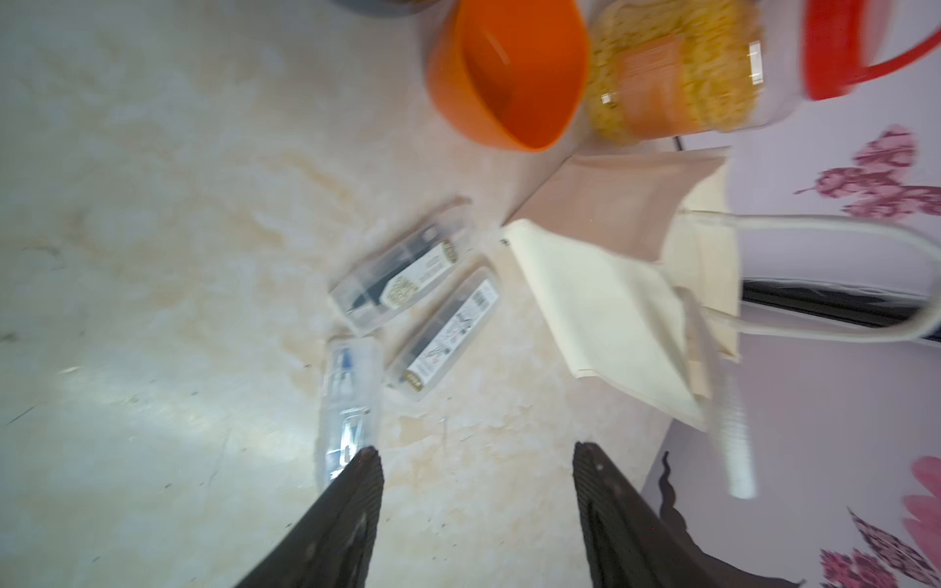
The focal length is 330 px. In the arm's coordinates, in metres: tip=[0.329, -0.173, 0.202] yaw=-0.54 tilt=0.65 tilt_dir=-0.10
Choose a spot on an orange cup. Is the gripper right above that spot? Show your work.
Orange cup: pixel (507, 64)
Where the gripper would land: (329, 308)
Gap right in the picture ≈ 0.163 m
Gap up in the picture ≈ 0.187 m
Picture right, in the arm's axes = (cos(yaw), sin(yaw)) = (cos(-0.54), sin(-0.54)) = (0.858, -0.514)
Picture up, in the arm's axes = (-sin(yaw), cos(yaw)) = (0.514, 0.858)
Move = gap right × picture right + gap up × picture up = 0.163 × (0.858, -0.514) + 0.187 × (0.514, 0.858) = (0.236, 0.077) m
Target = tip + move = (0.329, -0.173) + (0.236, 0.077) = (0.565, -0.096) m
Distance to move = √(0.236² + 0.077²) = 0.248 m
Lined up (within 0.02 m)? 0.248 ≥ 0.02, so no
